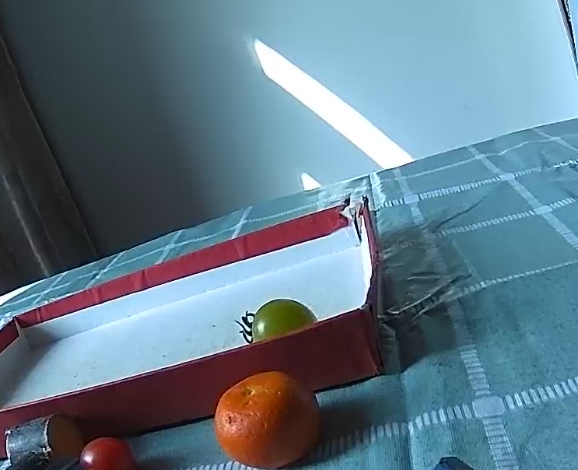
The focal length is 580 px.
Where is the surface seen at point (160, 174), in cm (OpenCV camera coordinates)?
(-29.7, -14.5, 133.9)

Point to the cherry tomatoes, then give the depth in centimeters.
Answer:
(109, 459), 23.8 centimeters

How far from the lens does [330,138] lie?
3.865 feet

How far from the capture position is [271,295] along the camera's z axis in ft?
1.331

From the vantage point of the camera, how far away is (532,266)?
1.046 ft

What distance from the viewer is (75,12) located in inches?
49.32

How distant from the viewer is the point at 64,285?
673mm

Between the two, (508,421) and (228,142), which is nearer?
(508,421)

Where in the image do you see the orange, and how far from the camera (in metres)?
(267, 419), 0.219 metres

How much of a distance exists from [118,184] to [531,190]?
3.683ft

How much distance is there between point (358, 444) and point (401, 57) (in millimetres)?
959

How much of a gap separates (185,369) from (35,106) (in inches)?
51.98

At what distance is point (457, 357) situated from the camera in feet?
0.850

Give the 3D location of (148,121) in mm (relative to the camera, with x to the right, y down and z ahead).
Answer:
(-316, -267, 1295)

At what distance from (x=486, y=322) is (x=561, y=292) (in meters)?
0.045

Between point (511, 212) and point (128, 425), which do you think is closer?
point (128, 425)

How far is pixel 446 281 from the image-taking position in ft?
1.103

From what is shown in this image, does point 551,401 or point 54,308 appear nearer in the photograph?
point 551,401

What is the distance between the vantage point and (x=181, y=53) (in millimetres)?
1212
